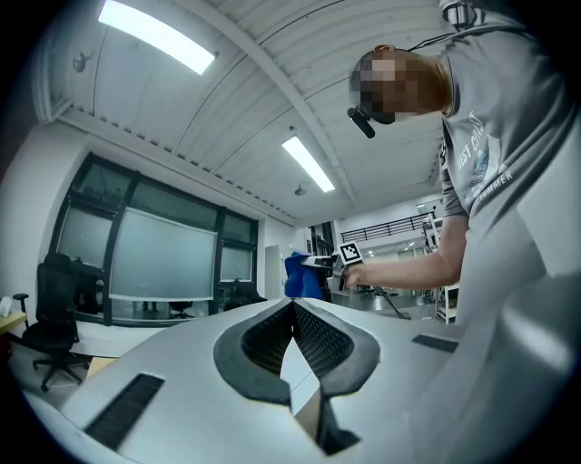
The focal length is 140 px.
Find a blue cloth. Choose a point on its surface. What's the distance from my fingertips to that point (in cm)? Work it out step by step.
Where the fingertips would meet: pixel (300, 295), depth: about 11.0 cm
Blue cloth: pixel (301, 284), depth: about 41.6 cm
Ahead = object depth - fingertip depth = 41.6 - 11.0 = 30.6 cm
Right of the fingertips: about 2.4 cm
Down from the fingertips: about 10.9 cm
Distance = sqrt(ahead^2 + right^2 + down^2) = sqrt(30.6^2 + 2.4^2 + 10.9^2) = 32.6 cm
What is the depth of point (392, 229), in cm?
693.1
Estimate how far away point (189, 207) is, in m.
2.228
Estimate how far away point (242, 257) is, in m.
2.922
